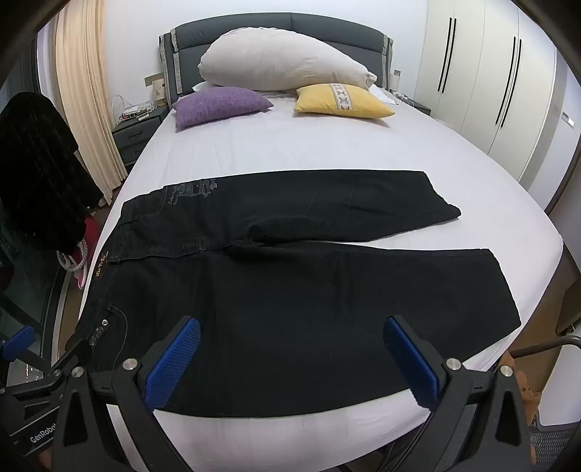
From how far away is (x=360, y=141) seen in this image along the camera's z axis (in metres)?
0.698

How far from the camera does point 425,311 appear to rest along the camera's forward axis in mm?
293

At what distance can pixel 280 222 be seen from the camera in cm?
39.8

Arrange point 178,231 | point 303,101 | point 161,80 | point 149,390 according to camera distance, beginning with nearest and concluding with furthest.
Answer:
point 149,390
point 178,231
point 303,101
point 161,80

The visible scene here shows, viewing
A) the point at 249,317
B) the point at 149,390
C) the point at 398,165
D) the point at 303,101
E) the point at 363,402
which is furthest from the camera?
the point at 303,101

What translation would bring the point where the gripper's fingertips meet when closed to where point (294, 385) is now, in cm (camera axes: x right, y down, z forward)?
(0.7, 13.3, 11.3)

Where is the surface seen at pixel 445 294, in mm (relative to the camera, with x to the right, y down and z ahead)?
(269, 77, 308)

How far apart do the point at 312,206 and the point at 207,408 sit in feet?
1.292

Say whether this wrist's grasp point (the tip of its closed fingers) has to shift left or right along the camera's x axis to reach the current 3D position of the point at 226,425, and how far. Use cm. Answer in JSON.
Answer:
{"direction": "left", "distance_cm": 7.6}

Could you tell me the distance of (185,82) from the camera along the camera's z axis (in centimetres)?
141.3

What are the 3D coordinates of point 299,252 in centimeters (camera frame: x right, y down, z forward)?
(1.9, 0.4, 36.2)

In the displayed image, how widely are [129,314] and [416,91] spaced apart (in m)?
3.457

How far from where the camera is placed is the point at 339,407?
0.719 feet

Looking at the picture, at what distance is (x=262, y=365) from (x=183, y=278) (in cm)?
19.8

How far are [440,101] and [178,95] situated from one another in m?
2.874

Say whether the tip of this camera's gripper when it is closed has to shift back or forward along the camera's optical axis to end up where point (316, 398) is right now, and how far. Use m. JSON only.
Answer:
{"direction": "forward", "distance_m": 0.101}

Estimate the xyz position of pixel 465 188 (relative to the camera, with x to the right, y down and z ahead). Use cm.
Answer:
(58.9, -20.5, 54.9)

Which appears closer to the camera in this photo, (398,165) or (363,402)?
(363,402)

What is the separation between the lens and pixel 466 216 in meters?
0.450

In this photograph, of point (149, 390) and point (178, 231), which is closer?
point (149, 390)

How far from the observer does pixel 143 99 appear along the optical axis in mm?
1450

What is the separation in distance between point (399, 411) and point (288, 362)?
169 millimetres

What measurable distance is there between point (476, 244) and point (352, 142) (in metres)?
0.514

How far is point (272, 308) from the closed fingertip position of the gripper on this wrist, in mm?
191

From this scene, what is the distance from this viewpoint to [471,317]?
10.79 inches

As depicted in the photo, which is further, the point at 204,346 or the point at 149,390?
the point at 204,346

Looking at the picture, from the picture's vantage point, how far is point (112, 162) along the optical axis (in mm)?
1408
